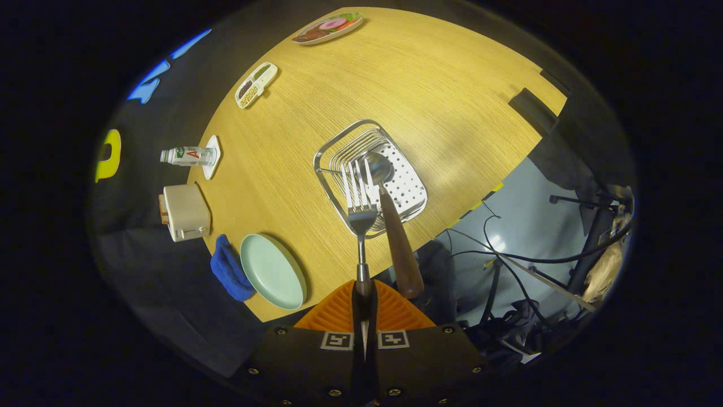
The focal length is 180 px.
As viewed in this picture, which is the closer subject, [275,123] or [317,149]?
[317,149]

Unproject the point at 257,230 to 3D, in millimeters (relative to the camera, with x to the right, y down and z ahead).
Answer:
(-247, 50, 368)

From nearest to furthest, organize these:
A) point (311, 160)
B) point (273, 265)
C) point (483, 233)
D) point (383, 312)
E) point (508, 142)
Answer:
point (383, 312) → point (508, 142) → point (311, 160) → point (273, 265) → point (483, 233)

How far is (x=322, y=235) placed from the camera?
300mm

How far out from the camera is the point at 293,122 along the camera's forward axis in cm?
30.3

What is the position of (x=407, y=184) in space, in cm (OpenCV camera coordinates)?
(5.4, -4.0, 23.8)

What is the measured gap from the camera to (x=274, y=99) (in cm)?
32.1

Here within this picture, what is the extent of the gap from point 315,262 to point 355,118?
0.29 metres

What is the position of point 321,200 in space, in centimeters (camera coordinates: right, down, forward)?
(-7.2, -1.9, 29.4)

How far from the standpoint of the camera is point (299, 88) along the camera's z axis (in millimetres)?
293

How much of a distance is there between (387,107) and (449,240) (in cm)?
101.0

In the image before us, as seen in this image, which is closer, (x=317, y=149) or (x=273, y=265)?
(x=317, y=149)

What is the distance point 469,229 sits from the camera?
0.98 meters

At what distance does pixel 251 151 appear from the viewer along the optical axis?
1.164ft

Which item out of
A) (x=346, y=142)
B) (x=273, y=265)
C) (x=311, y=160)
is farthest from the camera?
(x=273, y=265)

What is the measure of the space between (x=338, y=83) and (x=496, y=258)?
4.042 feet

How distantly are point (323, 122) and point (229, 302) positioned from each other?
31.97 inches

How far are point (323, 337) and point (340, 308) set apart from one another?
0.117 ft

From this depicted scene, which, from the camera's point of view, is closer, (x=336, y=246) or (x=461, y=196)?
(x=461, y=196)

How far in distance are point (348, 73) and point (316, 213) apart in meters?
0.31

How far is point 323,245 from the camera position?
0.30m

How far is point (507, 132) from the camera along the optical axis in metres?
0.18

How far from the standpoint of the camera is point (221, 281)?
39.4cm
